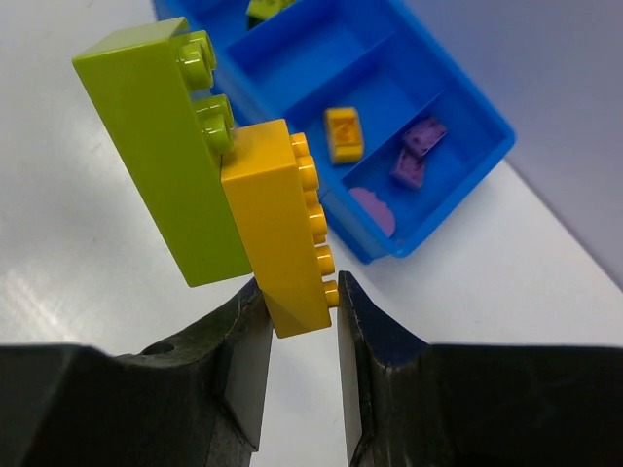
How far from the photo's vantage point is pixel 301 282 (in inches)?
4.67

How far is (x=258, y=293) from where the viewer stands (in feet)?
0.386

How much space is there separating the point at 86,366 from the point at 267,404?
0.361 m

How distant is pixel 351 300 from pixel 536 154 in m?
0.444

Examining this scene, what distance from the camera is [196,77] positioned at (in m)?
0.084

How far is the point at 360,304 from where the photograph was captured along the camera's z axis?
0.347 ft

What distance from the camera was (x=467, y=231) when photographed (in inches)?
17.98

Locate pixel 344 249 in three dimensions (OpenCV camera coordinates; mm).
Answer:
(26, 19, 411)

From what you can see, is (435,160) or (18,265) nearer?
(18,265)

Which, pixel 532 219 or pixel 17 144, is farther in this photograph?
pixel 532 219

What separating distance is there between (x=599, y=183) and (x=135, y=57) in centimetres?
49.6

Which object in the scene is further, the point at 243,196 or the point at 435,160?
the point at 435,160

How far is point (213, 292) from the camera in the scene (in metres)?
0.370

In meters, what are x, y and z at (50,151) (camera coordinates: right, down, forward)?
(-0.255, -0.076, 0.358)

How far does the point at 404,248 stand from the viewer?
335mm

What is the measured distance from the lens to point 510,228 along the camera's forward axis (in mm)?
473

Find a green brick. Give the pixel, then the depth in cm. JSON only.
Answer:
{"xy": [162, 147], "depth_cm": 8.6}

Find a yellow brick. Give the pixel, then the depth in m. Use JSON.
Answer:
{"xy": [283, 230], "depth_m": 0.105}

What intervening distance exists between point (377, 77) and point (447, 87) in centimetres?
9.0
